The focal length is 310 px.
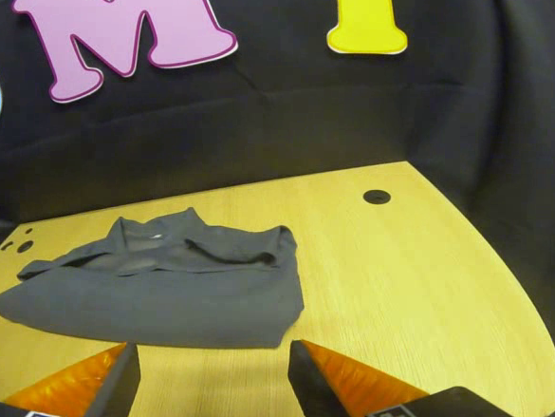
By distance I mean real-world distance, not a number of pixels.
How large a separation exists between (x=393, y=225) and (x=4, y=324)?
0.732 meters

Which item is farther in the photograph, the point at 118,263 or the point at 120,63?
the point at 118,263

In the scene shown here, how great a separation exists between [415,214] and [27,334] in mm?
709

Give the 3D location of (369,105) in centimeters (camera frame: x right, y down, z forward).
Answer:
(19.7, -23.2, 57.0)

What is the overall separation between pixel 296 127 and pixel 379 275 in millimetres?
356

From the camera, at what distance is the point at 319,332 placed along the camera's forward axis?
327 millimetres

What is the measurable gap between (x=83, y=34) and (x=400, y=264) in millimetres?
650

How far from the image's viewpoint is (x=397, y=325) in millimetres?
317

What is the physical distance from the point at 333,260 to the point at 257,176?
12.14 inches

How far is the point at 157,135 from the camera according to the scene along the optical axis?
541mm

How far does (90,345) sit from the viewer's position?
329 mm

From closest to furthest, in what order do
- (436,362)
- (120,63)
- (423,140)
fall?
1. (436,362)
2. (120,63)
3. (423,140)

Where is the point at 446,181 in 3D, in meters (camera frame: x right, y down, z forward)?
(0.426, -0.076, 0.671)

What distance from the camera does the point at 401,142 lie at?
0.647 metres

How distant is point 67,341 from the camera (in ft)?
1.093

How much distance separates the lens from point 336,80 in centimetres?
51.9

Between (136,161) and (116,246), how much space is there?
20.8 centimetres

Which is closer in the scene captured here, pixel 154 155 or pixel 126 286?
pixel 126 286

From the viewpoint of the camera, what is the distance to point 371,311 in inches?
13.51

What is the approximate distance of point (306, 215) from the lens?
55.1 cm

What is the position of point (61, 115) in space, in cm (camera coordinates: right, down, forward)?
(-40.3, -21.5, 45.2)

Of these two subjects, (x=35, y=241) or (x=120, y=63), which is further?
(x=35, y=241)

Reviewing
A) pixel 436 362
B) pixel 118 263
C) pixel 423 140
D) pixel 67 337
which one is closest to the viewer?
pixel 436 362
